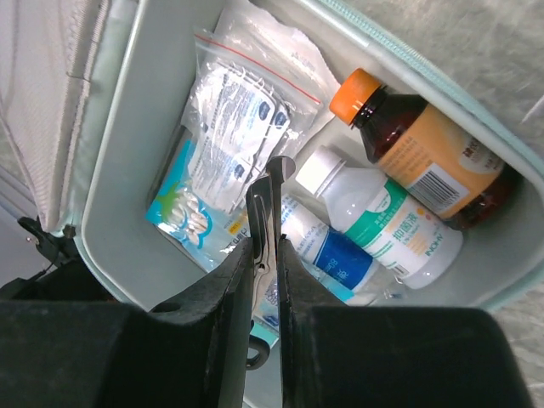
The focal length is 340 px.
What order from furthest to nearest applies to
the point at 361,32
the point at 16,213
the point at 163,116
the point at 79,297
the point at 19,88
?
the point at 16,213 → the point at 79,297 → the point at 19,88 → the point at 163,116 → the point at 361,32

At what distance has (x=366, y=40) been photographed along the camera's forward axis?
0.421ft

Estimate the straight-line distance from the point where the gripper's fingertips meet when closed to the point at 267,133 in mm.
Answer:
85

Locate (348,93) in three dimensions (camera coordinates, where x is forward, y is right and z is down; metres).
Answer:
(0.176, 0.037, -0.057)

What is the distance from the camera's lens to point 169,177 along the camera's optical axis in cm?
28.6

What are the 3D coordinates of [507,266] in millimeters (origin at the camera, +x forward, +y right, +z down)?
(144, 100, 28)

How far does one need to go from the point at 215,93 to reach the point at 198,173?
2.44 inches

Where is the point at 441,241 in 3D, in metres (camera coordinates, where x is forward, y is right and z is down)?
(0.184, 0.090, 0.022)

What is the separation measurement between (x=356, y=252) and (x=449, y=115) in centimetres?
11.8

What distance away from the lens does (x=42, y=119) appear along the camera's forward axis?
0.780ft

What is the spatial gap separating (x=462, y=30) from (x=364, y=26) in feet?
0.292

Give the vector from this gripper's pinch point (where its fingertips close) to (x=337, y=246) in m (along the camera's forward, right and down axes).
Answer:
(0.075, 0.045, 0.011)

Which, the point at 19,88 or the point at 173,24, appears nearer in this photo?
the point at 173,24

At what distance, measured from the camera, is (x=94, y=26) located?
0.556 ft

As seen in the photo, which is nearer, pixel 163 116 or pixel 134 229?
pixel 163 116

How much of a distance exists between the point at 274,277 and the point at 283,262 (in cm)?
5.5

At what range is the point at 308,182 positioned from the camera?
0.206 m

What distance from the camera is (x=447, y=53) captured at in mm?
187

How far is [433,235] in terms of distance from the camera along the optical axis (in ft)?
0.606

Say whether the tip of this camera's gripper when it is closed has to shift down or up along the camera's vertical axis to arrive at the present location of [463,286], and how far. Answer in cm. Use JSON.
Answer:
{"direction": "down", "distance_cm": 2.3}

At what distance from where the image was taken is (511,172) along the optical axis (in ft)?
0.525

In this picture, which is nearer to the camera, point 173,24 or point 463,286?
point 463,286

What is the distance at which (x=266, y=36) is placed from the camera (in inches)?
7.66

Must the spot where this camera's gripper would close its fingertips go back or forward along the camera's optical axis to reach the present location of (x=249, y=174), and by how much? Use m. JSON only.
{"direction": "forward", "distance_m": 0.080}

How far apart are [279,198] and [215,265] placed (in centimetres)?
17.5

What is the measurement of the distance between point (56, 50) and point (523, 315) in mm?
347

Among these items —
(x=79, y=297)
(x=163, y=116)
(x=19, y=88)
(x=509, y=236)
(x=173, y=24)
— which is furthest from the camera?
(x=79, y=297)
